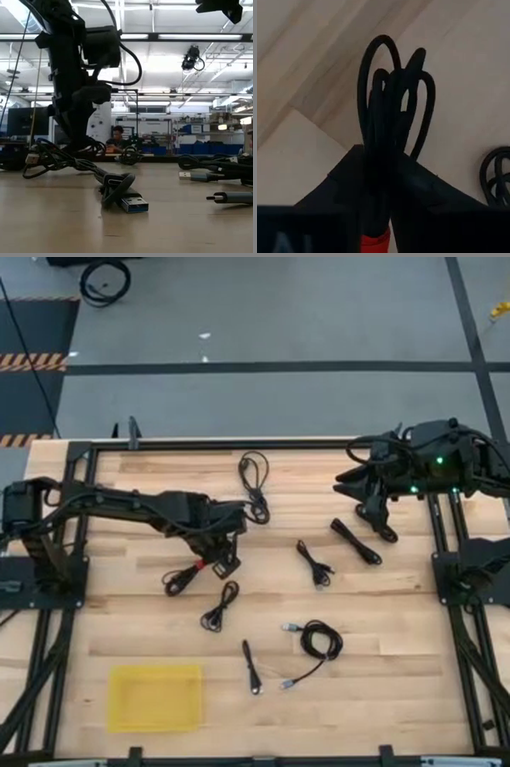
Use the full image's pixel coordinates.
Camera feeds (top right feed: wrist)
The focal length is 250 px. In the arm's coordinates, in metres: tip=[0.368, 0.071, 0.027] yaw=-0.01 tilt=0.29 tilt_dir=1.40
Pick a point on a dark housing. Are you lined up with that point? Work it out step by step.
Dark housing: pixel (261, 234)
Spot straight below the gripper: (369, 145)
Gap right in the image ≈ -0.026 m
Gap up in the image ≈ 0.008 m (measured in the arm's xy plane; from this camera angle, the point appears below the landing spot)
Image right, in the arm's axes = (cos(yaw), sin(yaw)) = (cos(-0.01), sin(-0.01)) = (1.000, -0.010)
Image up, in the arm's axes = (-sin(yaw), cos(yaw)) = (0.010, 1.000)
Move = gap right × image right + gap up × image up = -0.026 × (1.000, -0.010) + 0.008 × (0.010, 1.000) = (-0.026, 0.008) m
New position = tip + move = (0.368, 0.071) + (-0.026, 0.008) = (0.342, 0.079) m
Distance to move = √((-0.026)² + 0.008²) = 0.027 m
Lined up (within 0.02 m)? 0.027 ≥ 0.02, so no
